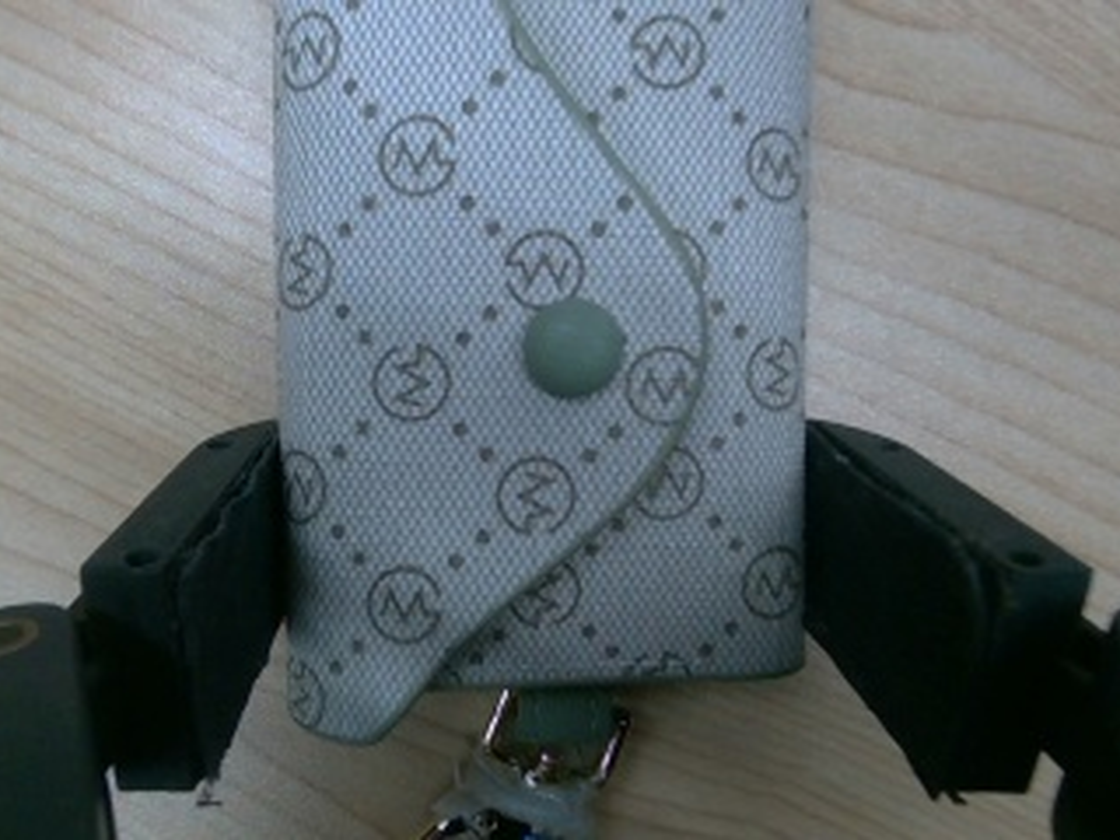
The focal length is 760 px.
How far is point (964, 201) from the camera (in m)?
0.108
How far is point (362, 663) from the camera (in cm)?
7.7
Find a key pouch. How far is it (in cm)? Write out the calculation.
Pixel: (544, 180)
Edges: (281, 370), (799, 370)
Apparent span = 799 - 281 = 518 px
True span ≈ 5.3 cm
Depth = focal length × true span / apparent span = 760 × 5.3 / 518 = 7.8 cm
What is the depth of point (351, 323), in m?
0.074
